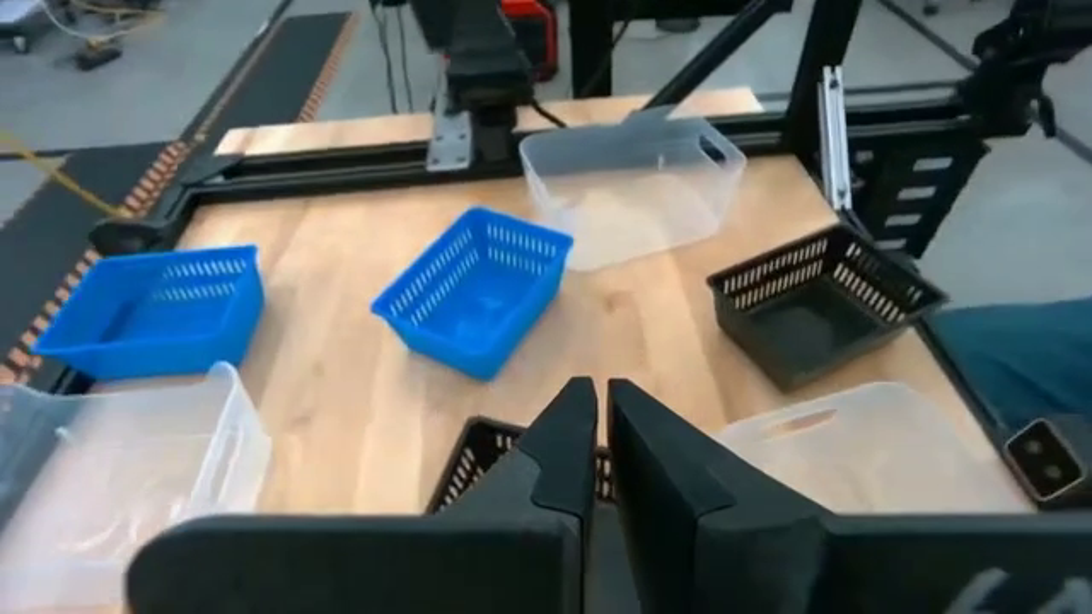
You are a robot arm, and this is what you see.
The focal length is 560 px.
the black basket at (816, 299) measured width:
15 cm
spatial distance the black basket at (816, 299) to the blue basket at (461, 306):
32 cm
